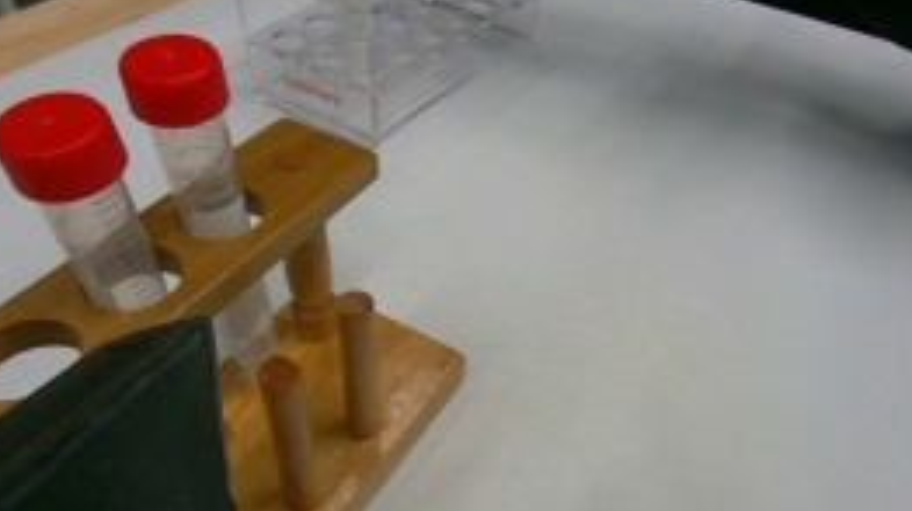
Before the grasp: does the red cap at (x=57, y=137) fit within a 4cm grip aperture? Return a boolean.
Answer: true
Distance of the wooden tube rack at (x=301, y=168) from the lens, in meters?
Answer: about 0.212m
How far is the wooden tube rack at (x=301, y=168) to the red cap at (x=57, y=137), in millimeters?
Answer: about 80mm
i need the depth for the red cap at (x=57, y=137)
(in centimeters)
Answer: about 13.7cm
